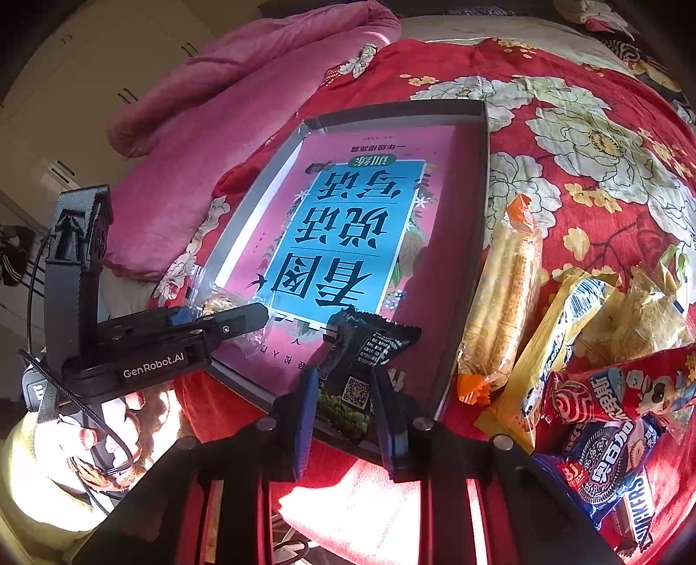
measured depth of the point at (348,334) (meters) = 0.147
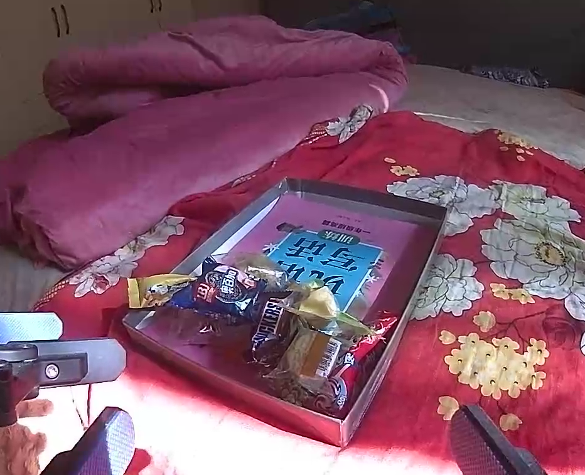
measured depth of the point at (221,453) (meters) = 0.239
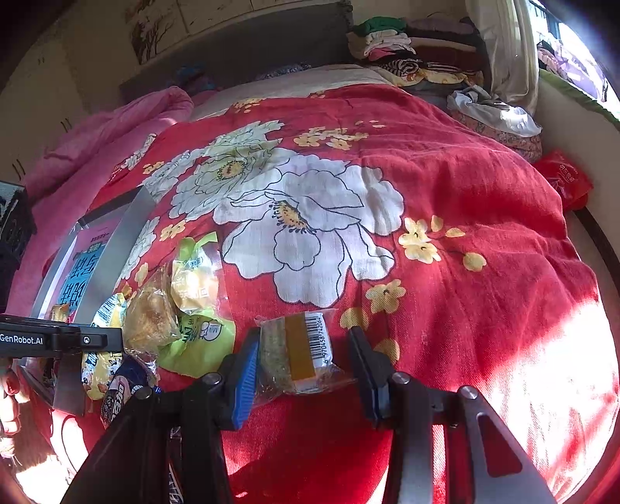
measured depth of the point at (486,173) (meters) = 0.138
